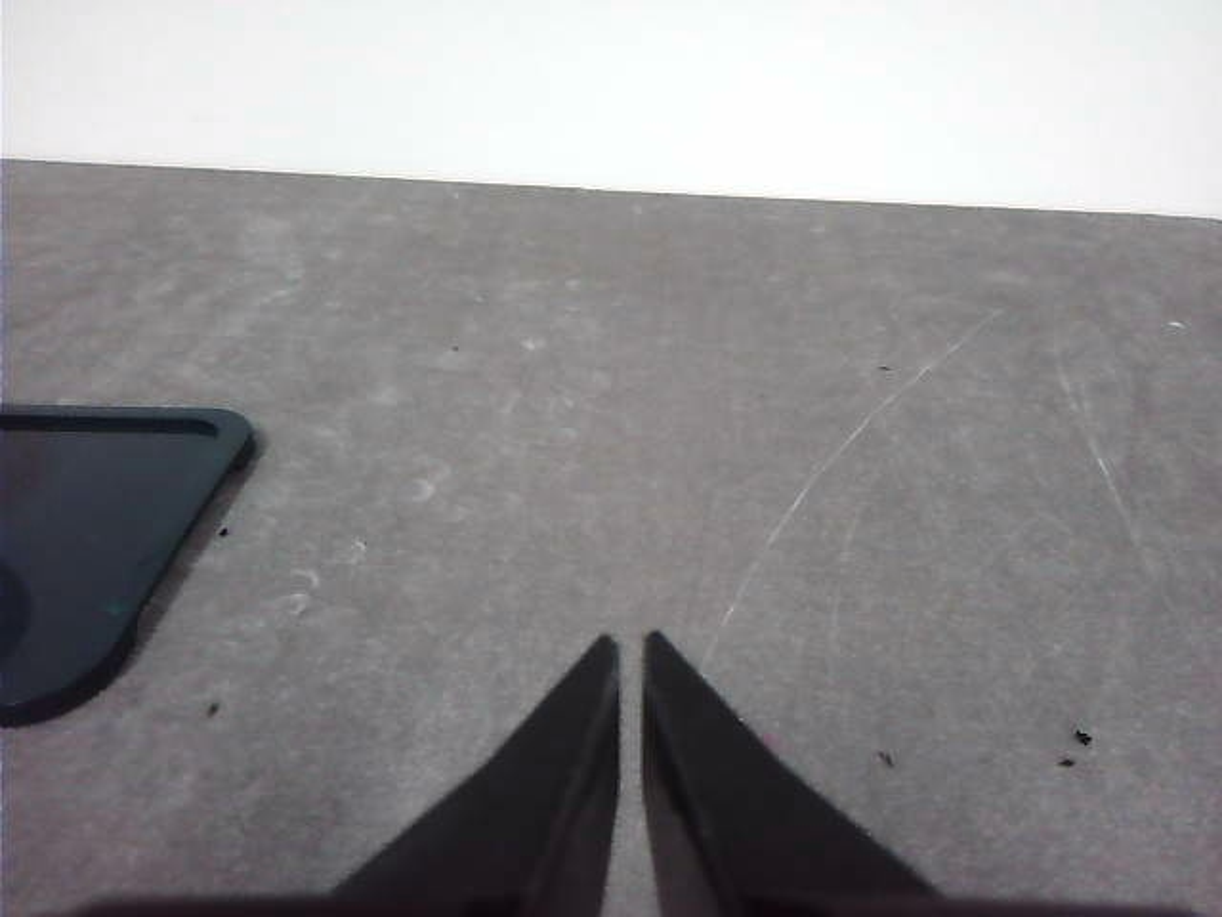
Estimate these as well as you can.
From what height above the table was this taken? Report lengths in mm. 209
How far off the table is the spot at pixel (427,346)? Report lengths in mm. 0
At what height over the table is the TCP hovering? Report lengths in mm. 116
